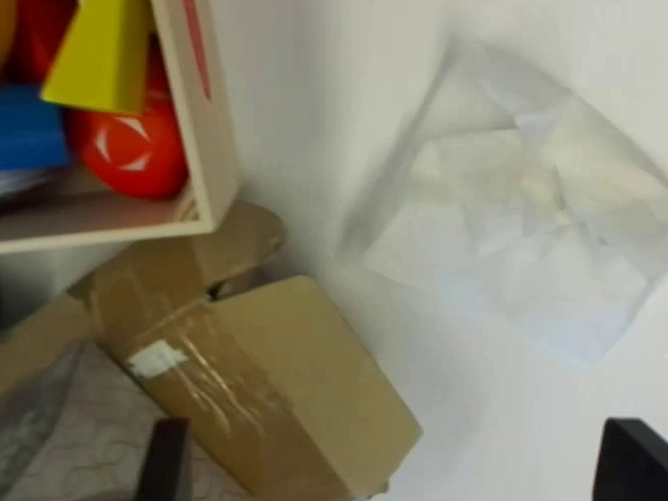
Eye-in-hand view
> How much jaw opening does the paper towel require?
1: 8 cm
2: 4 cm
1
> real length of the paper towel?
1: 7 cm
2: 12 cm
2
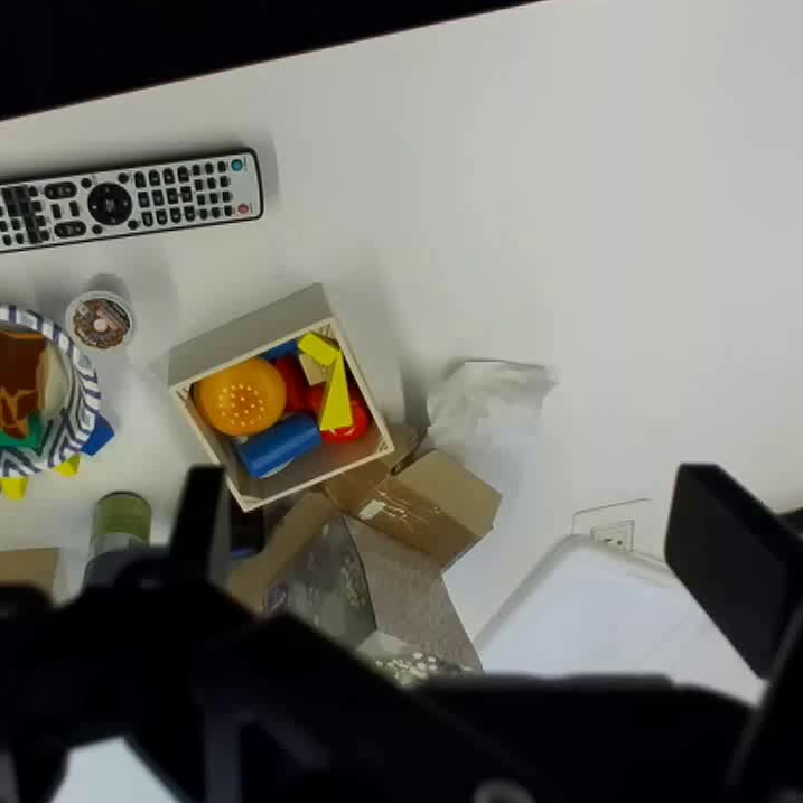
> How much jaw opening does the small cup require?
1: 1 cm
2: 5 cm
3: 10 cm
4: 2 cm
2
